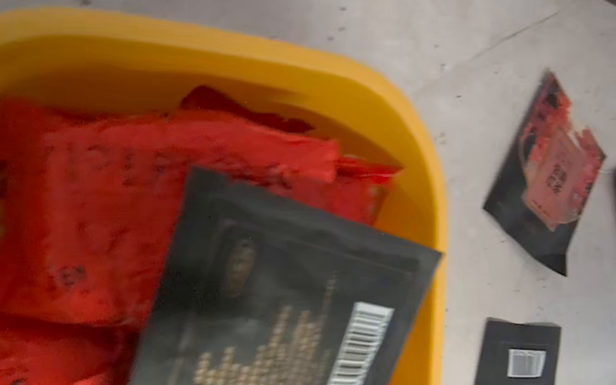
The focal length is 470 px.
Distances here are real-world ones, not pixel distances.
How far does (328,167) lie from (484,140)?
0.159 meters

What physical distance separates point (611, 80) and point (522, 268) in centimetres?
13.8

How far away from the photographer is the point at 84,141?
0.119 metres

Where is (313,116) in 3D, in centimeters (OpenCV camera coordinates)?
(0.2, -2.4, 17.6)

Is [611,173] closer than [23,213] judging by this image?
No

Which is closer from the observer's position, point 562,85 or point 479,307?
point 479,307

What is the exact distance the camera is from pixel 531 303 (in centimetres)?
30.3

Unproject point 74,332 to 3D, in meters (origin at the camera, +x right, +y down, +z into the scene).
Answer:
(-0.068, 0.038, 0.132)

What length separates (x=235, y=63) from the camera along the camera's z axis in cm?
13.8

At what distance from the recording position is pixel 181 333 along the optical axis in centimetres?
11.7

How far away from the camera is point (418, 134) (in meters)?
0.164

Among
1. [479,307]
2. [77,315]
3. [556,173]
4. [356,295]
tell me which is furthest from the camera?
[556,173]

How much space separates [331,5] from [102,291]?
6.21 inches

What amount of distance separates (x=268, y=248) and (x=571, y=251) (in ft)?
0.904

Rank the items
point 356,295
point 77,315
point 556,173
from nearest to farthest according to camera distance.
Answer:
point 77,315
point 356,295
point 556,173

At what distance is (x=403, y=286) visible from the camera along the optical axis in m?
0.151

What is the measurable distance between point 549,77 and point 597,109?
0.061 m

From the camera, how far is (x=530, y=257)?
11.84 inches

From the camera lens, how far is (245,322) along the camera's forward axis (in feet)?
0.409

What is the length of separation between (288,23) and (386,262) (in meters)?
0.114

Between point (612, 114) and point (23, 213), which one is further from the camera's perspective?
point (612, 114)

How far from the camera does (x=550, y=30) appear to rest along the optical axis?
11.91 inches

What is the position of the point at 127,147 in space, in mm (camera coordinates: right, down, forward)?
(-45, -10, 122)
